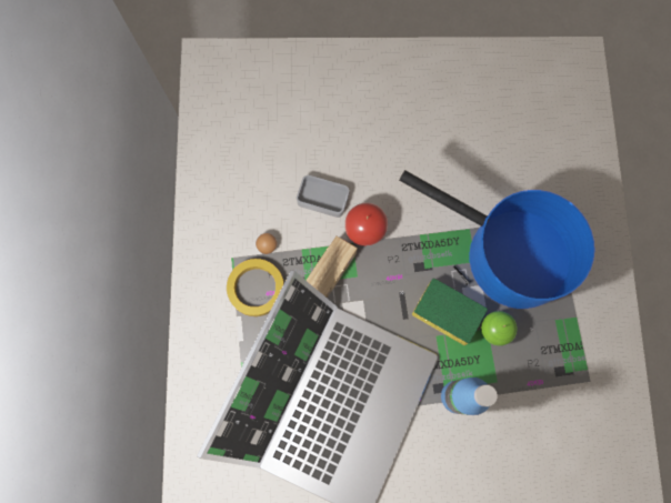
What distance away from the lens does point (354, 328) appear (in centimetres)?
113.1

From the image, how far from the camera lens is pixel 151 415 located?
136.6 cm

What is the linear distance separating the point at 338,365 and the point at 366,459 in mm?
169

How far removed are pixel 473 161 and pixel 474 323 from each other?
1.090ft

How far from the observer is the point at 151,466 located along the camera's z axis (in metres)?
1.358

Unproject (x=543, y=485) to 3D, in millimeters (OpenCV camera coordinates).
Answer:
(370, 417, 1074)

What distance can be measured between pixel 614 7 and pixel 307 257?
5.713 ft

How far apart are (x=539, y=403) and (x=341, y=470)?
0.378m

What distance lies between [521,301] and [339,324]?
0.329 metres

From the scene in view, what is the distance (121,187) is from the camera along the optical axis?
121.1cm

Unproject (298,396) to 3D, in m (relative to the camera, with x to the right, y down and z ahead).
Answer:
(-0.066, 0.260, 1.102)

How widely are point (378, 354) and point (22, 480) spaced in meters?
0.581

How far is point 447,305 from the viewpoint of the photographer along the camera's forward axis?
1.112m

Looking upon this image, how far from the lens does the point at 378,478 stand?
106.8cm

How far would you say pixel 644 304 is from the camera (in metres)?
1.952

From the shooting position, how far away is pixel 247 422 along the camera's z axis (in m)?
0.991

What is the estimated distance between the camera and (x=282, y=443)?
1082mm

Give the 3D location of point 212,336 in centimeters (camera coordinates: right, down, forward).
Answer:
(-22.5, 15.8, 114.2)
